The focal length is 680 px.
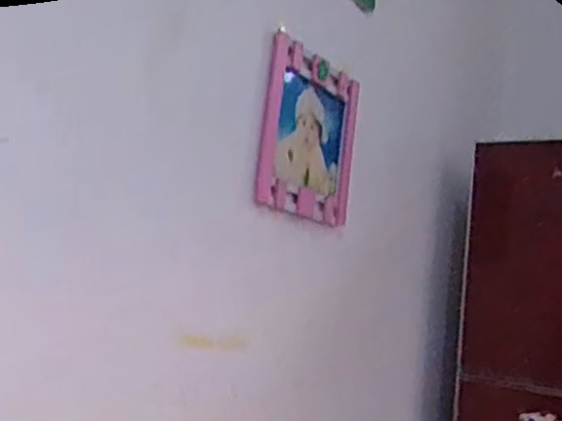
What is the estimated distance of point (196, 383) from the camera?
127.2 cm

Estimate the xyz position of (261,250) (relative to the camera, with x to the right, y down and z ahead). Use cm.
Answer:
(-4.0, 8.4, 142.3)

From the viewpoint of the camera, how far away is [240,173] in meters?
1.325

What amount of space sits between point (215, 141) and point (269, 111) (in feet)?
0.467

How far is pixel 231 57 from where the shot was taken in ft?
4.135

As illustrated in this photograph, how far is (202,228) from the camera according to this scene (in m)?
1.302

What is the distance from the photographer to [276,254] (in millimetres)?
1471

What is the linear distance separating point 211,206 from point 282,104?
26.7 cm

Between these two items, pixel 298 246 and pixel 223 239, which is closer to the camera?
pixel 223 239

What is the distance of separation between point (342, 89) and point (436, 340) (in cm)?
86.3

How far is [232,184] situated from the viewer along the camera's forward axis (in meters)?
1.316

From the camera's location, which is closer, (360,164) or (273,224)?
(273,224)

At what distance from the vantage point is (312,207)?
150.9 centimetres

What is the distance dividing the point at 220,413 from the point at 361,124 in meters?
1.191

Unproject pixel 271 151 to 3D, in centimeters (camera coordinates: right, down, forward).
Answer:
(-1.9, -11.8, 137.1)

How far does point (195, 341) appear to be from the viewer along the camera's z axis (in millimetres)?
1299

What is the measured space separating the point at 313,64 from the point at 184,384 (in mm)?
727

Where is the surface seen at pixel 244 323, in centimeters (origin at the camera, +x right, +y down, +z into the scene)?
(-7.6, 23.3, 141.1)

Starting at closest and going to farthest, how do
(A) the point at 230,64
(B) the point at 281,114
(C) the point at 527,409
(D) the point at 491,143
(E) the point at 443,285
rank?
1. (A) the point at 230,64
2. (B) the point at 281,114
3. (C) the point at 527,409
4. (E) the point at 443,285
5. (D) the point at 491,143

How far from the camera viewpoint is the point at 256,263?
1.427m

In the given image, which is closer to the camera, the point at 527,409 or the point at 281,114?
the point at 281,114

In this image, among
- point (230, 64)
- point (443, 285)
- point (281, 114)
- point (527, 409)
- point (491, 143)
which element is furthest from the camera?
point (491, 143)

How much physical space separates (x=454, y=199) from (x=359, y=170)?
426 millimetres
